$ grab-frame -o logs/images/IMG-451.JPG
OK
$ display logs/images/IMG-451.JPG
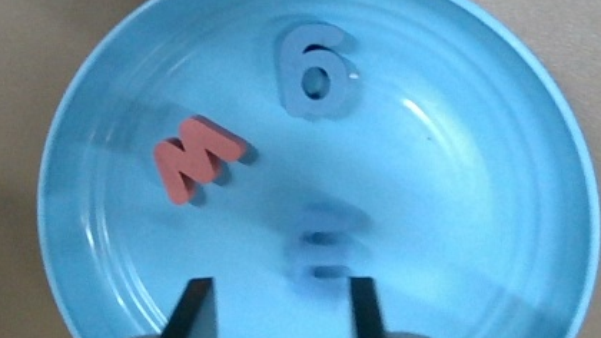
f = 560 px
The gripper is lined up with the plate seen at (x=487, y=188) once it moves 73 millimeters right and 23 millimeters up.
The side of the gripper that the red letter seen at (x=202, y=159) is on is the left.
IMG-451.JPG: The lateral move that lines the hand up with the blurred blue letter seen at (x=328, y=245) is 15 millimeters right.
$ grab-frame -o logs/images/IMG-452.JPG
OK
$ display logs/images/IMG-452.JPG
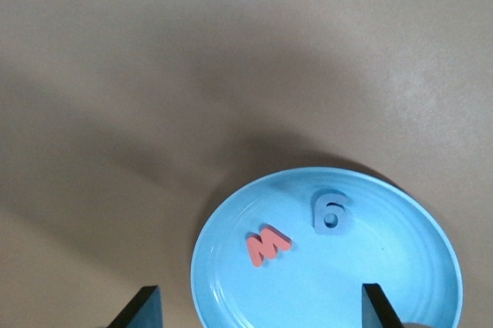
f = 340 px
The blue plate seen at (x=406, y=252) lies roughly 133 millimeters from the fingertips.
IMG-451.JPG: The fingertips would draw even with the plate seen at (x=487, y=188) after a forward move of 42 millimeters.
